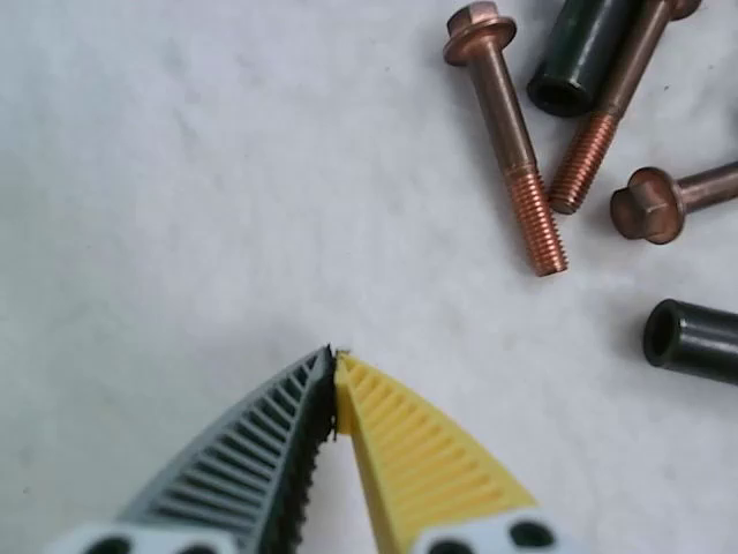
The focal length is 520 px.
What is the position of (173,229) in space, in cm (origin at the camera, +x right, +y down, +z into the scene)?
(-5.8, -1.5, 15.4)

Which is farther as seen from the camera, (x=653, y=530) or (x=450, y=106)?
(x=450, y=106)

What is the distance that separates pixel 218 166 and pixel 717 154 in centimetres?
14.3

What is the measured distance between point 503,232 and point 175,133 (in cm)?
10.2

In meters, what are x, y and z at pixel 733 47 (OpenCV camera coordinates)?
(0.106, -0.067, 0.150)

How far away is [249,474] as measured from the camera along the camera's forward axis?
8.9 cm

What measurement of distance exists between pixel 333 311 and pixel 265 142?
0.055 meters

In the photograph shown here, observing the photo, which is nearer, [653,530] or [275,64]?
[653,530]

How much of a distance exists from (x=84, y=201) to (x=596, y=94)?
14.9 cm

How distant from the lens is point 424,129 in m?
0.154

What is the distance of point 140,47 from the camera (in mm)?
165

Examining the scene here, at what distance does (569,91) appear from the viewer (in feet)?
0.465

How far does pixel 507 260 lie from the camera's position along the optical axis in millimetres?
145

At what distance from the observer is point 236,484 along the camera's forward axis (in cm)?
8.7

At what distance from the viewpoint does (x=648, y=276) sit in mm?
142

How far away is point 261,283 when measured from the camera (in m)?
0.149

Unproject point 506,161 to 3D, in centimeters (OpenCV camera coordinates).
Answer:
(3.7, -3.2, 14.2)

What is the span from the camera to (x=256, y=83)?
0.160 meters

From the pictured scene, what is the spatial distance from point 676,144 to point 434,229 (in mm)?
72

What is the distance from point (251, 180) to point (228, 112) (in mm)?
23
